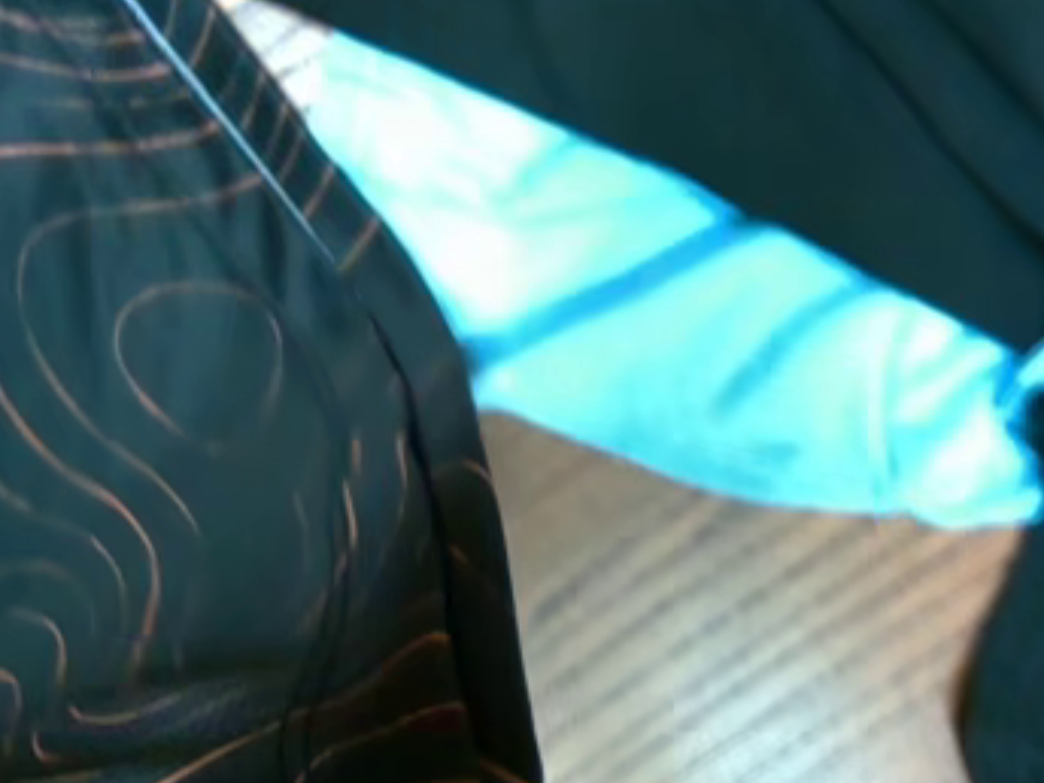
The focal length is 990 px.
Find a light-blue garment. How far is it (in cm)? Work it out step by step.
Pixel: (666, 329)
Endpoints: (690, 484), (781, 233)
Size in the image = √((781 − 690)² + (484 − 233)²) = 267 px
Physical size ≈ 6.5 cm
Distance = focal length × physical size ÷ size in the image = 990 × 6.5 ÷ 267 = 24.1 cm
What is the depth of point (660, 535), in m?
0.257
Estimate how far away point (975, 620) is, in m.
0.261
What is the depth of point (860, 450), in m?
0.247
